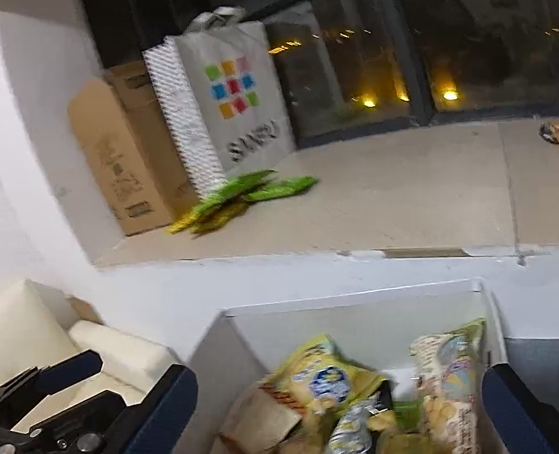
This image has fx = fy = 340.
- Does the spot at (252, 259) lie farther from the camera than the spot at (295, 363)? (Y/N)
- Y
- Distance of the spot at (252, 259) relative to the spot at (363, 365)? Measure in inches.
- 7.8 inches
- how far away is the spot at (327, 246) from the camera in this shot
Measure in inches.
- 15.8 inches
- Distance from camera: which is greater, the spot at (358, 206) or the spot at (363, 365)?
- the spot at (358, 206)
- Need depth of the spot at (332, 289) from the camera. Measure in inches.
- 15.9 inches
